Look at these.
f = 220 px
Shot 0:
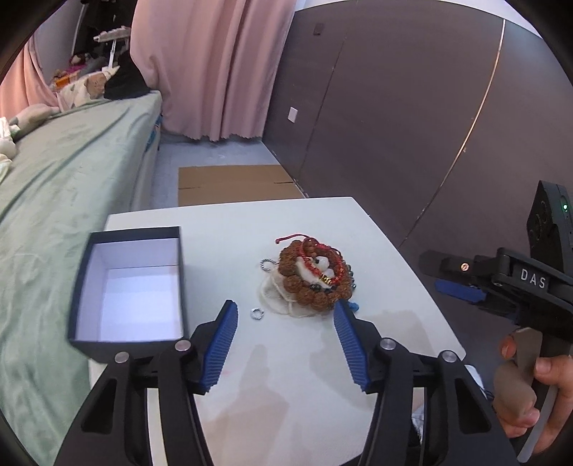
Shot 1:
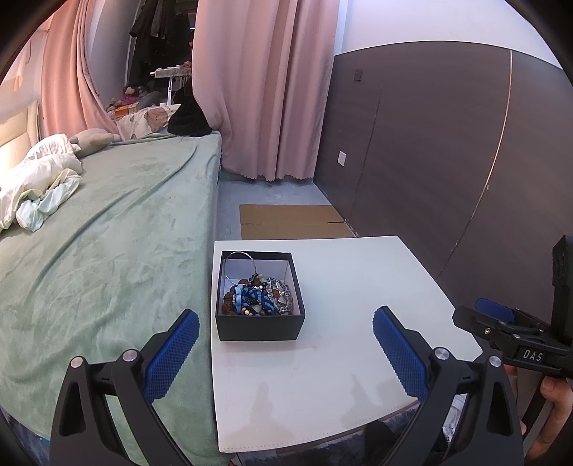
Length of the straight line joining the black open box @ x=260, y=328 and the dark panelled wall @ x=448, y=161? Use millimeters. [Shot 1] Approximately 858 mm.
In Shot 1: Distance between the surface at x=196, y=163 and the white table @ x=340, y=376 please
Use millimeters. Approximately 883 mm.
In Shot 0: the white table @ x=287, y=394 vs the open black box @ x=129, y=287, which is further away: The open black box.
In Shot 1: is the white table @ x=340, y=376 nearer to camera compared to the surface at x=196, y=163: Yes.
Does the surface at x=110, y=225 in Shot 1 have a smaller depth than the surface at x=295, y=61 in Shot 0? Yes.
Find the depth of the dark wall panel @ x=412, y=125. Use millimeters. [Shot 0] Approximately 567 mm.
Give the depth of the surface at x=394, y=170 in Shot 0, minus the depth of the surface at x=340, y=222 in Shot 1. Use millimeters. -767 mm.
